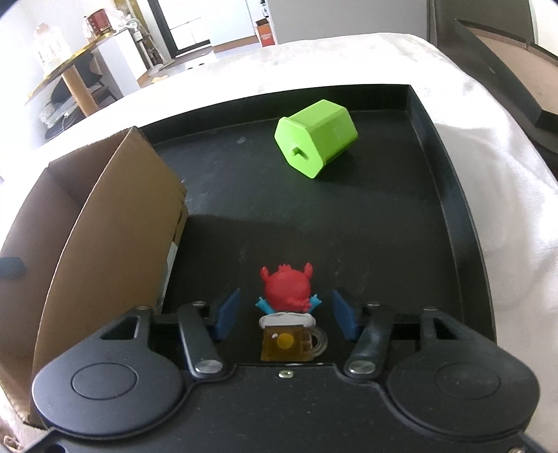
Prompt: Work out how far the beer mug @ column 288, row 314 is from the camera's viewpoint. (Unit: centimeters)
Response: The depth is 11.6 centimeters.

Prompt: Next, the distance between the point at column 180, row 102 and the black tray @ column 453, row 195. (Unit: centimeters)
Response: I'd say 45.9 centimeters.

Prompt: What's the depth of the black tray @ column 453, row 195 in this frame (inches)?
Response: About 5.9 inches.

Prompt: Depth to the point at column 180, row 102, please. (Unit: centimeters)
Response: It's roughly 41.2 centimeters from the lens.

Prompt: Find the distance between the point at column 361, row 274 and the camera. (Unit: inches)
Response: I'd say 6.2 inches.

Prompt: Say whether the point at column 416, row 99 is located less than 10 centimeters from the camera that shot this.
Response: No.

